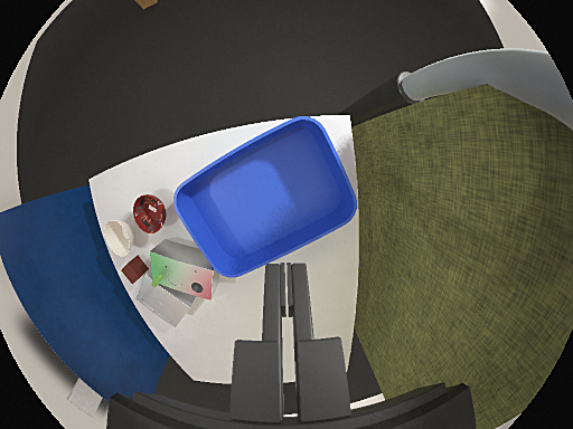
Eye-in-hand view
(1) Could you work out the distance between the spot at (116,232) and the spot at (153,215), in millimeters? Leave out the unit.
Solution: 145
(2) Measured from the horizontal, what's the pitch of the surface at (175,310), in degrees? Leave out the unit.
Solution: 0
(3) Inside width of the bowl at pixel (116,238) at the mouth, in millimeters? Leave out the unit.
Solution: 93
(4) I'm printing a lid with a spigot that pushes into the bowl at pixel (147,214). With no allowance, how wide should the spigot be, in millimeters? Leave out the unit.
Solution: 83
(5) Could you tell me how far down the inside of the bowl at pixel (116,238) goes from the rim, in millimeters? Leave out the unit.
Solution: 48
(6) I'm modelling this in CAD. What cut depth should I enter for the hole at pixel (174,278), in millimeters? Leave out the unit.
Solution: 4
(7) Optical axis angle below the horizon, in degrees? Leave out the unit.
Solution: 74
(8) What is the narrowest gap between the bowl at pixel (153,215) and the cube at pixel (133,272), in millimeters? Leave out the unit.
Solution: 115
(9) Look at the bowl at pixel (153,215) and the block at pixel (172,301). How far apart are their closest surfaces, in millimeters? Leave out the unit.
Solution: 100
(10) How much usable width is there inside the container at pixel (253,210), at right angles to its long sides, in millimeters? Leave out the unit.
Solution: 188
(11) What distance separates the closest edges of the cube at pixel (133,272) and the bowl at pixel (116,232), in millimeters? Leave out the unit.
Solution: 20
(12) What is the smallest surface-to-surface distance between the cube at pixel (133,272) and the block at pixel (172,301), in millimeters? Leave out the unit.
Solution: 14
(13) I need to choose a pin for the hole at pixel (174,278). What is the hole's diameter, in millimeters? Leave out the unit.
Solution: 41
